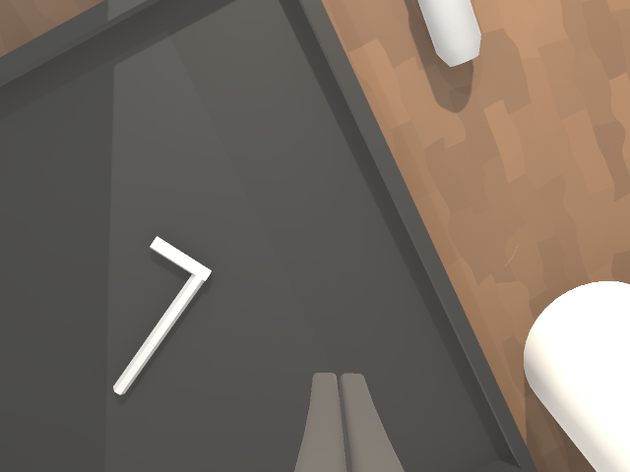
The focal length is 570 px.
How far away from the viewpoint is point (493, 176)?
25.9 cm

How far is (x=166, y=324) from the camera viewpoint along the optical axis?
260 millimetres

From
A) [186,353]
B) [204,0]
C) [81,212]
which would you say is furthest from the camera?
[186,353]

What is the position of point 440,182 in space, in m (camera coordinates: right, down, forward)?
(0.056, -0.024, 0.258)

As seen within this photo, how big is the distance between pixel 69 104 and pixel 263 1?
0.09 metres

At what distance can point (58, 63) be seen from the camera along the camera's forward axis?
0.762ft

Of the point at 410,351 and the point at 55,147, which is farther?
the point at 410,351

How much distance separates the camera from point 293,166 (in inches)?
9.82

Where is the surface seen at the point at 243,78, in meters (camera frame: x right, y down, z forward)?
(-0.030, -0.065, 0.238)

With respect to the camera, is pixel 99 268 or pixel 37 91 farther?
pixel 99 268

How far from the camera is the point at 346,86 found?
0.754ft

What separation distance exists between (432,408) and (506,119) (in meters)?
0.14

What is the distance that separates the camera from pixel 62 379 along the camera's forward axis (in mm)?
271

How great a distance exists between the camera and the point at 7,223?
0.817 ft

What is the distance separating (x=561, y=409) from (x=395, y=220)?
108 mm

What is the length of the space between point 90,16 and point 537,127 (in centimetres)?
19.1

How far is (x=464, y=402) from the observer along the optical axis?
0.29 meters
